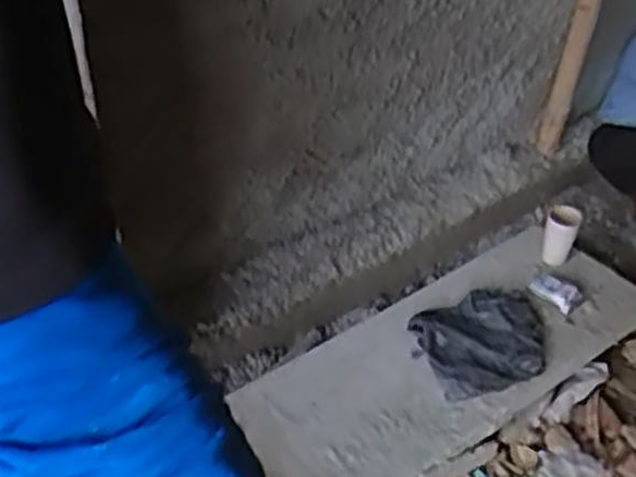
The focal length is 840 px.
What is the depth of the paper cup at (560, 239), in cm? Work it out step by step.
Opposite edges: (568, 205), (547, 264)
Real size: about 13.9 cm
Size in pixels = sqrt((568 - 547)^2 + (264 - 205)^2) = 63 px
Depth = focal length * real size / size in pixels = 840 * 13.9 / 63 = 185.3 cm
